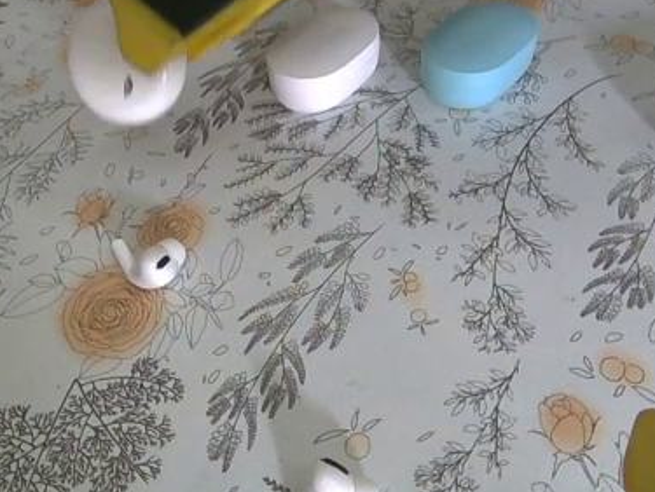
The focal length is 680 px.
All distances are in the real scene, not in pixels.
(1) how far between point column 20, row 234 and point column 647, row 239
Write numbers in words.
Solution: Two hundred forty-nine millimetres.
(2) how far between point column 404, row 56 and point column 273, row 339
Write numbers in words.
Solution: One hundred sixty-eight millimetres.
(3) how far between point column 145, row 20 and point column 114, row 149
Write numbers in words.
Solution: Ninety-seven millimetres.
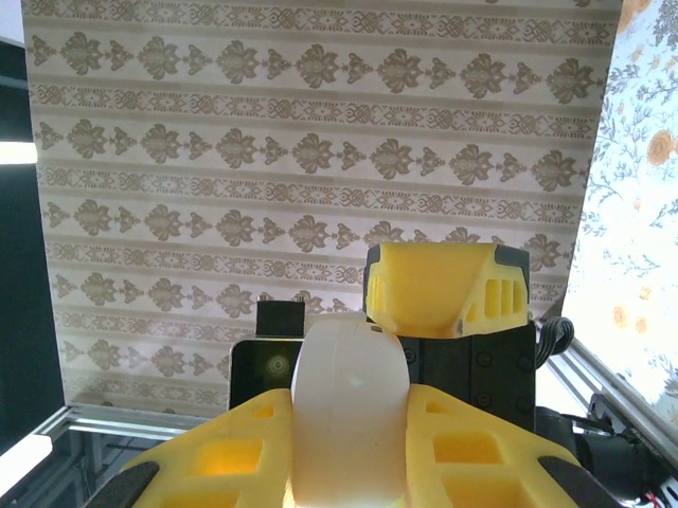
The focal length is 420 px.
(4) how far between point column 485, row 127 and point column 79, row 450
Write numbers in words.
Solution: Three thousand seven hundred sixty-two millimetres.
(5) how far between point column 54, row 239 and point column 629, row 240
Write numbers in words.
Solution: Nine hundred fifty-seven millimetres.
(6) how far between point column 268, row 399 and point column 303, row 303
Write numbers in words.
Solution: One hundred ten millimetres.
